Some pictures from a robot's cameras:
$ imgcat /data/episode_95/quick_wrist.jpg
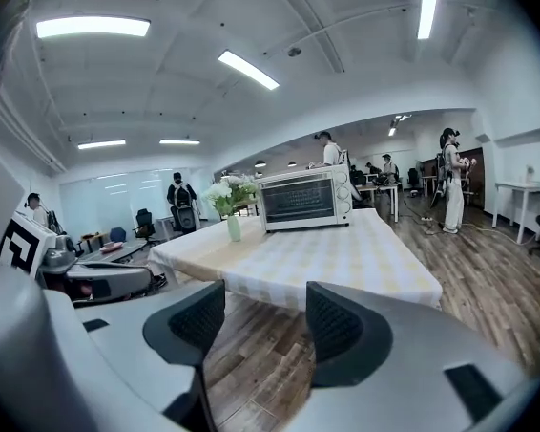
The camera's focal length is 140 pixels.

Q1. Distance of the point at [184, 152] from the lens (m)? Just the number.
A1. 4.85

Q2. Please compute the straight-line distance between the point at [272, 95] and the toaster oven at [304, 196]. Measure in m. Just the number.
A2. 4.27

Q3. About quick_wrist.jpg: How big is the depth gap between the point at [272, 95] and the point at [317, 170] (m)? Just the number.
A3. 2.74

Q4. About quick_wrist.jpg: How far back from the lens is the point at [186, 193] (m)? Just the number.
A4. 2.80

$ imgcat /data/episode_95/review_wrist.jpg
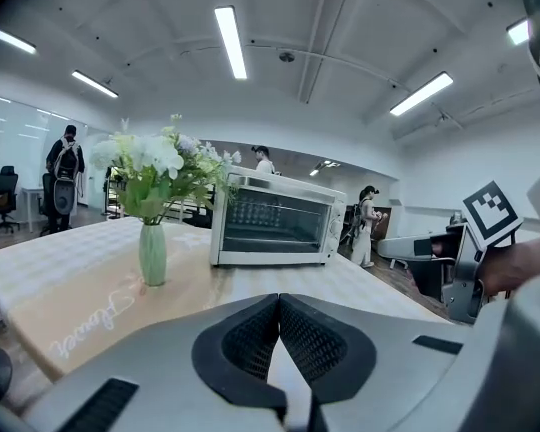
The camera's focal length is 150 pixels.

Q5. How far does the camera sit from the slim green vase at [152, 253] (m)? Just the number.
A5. 0.24

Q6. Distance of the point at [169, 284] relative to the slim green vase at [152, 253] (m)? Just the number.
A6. 0.10

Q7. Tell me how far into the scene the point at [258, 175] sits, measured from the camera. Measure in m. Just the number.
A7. 0.37

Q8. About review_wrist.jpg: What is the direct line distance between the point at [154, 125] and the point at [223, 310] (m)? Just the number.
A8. 5.07

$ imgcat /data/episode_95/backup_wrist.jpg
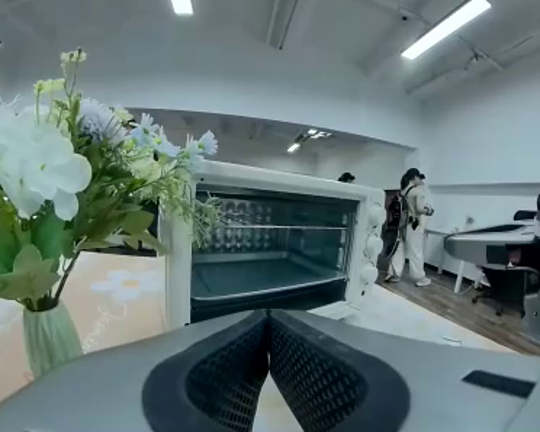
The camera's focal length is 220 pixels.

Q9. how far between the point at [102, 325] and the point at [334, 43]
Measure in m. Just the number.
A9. 4.36

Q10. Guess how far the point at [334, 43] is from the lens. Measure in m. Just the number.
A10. 3.03

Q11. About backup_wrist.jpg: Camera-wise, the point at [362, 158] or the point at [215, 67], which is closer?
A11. point at [215, 67]

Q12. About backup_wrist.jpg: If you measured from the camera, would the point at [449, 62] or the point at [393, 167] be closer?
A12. point at [449, 62]

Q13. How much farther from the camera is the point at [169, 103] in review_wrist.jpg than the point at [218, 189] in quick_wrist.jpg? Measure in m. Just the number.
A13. 2.47

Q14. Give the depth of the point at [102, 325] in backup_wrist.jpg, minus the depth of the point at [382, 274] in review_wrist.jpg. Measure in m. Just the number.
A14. -2.25

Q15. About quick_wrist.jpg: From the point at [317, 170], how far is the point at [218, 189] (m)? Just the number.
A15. 0.44

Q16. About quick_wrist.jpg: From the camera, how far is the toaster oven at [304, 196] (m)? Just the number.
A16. 0.67

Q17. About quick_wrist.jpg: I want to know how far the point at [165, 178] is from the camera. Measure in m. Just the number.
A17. 4.46

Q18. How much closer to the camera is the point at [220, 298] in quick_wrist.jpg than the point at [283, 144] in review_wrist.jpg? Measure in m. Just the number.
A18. 3.31

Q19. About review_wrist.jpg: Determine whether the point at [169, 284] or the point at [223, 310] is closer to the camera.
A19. point at [223, 310]

